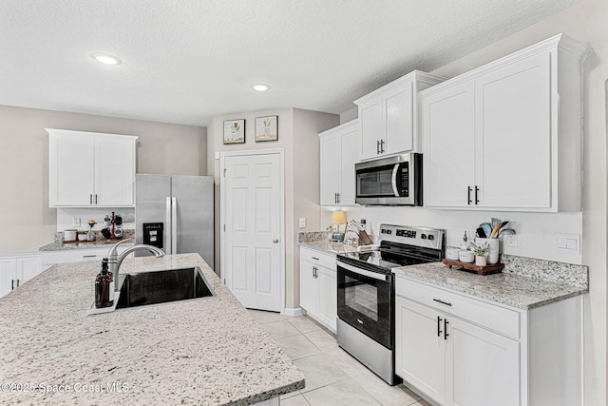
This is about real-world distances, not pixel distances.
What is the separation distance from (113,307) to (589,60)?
2.89 m

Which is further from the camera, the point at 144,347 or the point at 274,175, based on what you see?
the point at 274,175

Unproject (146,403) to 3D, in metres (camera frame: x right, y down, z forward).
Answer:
(-0.38, 0.49, 0.74)

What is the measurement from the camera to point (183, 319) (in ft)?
4.22

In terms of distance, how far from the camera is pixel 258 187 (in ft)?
13.2

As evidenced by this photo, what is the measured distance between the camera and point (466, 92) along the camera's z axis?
2.12 metres

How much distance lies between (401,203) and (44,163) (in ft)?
14.2

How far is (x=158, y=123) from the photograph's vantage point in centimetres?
452

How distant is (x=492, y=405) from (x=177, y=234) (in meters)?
3.44

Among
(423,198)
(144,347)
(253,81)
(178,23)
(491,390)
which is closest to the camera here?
(144,347)

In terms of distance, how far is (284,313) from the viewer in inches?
153

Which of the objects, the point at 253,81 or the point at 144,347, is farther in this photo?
the point at 253,81

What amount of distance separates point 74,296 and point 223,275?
102 inches

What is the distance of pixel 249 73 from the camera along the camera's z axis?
2865 millimetres

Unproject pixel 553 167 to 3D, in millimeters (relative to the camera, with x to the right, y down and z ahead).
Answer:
(1371, -193, 1686)

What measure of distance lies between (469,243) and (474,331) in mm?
817

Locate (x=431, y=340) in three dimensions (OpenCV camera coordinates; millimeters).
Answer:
(833, 898, 1999)

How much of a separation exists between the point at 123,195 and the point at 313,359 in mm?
3134

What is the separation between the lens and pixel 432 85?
101 inches

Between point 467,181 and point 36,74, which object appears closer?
point 467,181

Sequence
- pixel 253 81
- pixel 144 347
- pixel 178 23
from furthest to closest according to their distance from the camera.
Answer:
pixel 253 81
pixel 178 23
pixel 144 347

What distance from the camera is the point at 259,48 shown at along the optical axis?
94.6 inches

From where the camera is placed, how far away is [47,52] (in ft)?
7.99
